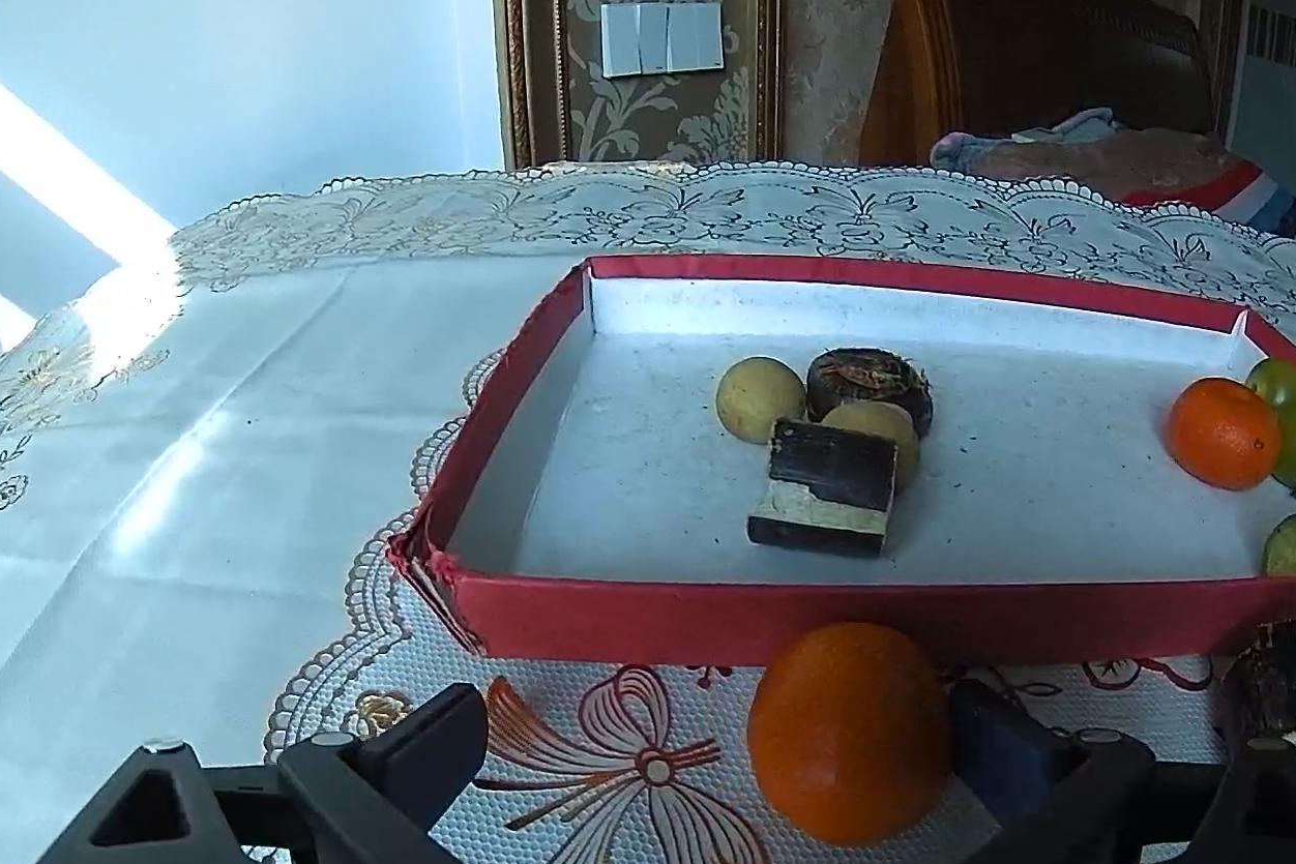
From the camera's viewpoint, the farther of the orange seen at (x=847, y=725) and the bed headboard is the bed headboard.
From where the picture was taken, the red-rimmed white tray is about 9 inches away.
